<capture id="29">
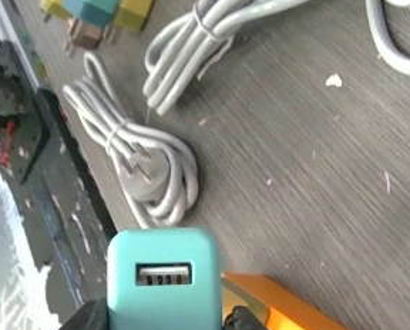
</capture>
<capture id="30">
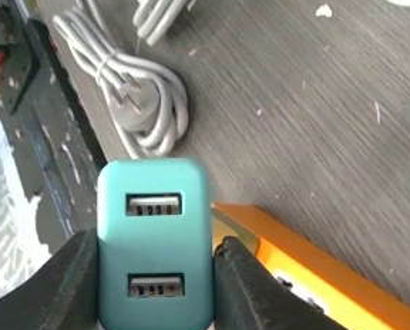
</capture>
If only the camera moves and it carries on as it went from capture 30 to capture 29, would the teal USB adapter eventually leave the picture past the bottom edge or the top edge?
the bottom edge

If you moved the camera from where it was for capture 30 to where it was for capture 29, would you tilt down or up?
up

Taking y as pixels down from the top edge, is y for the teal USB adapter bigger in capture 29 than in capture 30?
yes

